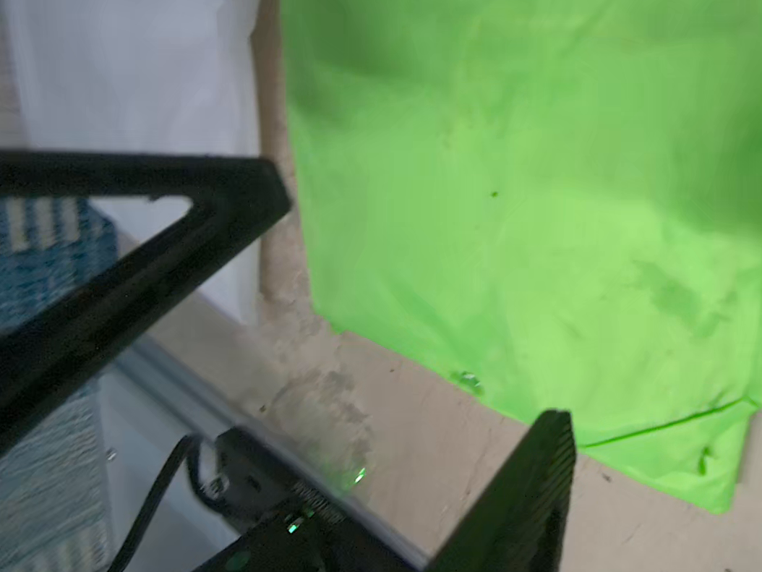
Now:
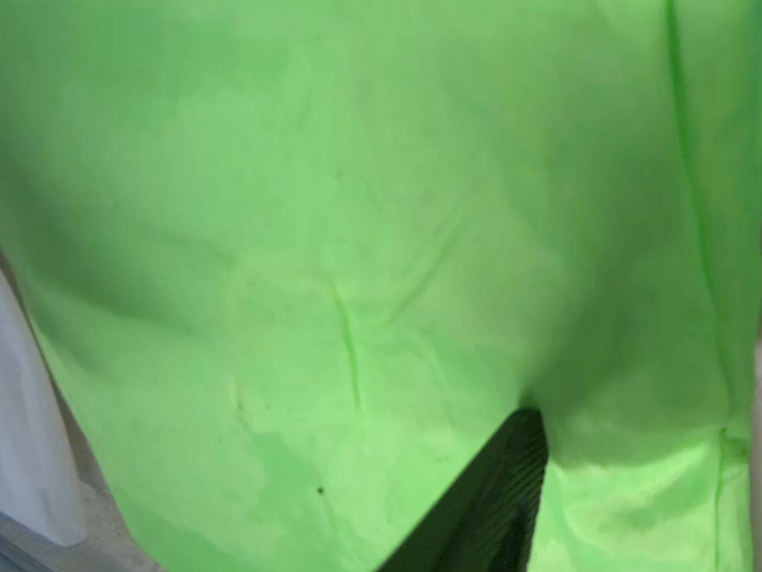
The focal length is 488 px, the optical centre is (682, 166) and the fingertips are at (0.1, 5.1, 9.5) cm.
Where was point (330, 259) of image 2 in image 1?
[542, 0]
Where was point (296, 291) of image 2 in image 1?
[513, 28]
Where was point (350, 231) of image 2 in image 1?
out of view
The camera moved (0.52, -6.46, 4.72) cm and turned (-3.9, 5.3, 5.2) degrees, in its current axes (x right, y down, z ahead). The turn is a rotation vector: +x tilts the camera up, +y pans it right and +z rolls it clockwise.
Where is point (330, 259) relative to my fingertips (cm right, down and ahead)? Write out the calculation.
Match in image 1: (542, 0)
Lens distortion: small, but non-square pixels can throw off triangulation
Estimated depth ≈ 9.7 cm
Right of the camera = (x − centre x) × depth / focal length = (330 − 682) × 9.7 / 488 = -7.0 cm
Down from the camera = (y − centre y) × depth / focal length = (259 − 166) × 9.7 / 488 = 1.8 cm
From the fingertips = (right, down, depth) − fingertips = (-7.0, 1.8, 9.7) − (0.1, 5.1, 9.5) = (-7.1, -3.3, 0.2) cm
Between the fingers? no
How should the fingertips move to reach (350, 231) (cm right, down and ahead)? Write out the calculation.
Match in image 1: out of view, so can't triangulate
Estimated depth ≈ 9.3 cm
Right of the camera = (x − centre x) × depth / focal length = (350 − 682) × 9.3 / 488 = -6.3 cm
Down from the camera = (y − centre y) × depth / focal length = (231 − 166) × 9.3 / 488 = 1.2 cm
From the fingertips = (right, down, depth) − fingertips = (-6.3, 1.2, 9.3) − (0.1, 5.1, 9.5) = (-6.4, -3.9, -0.2) cm
Between the fingers? no
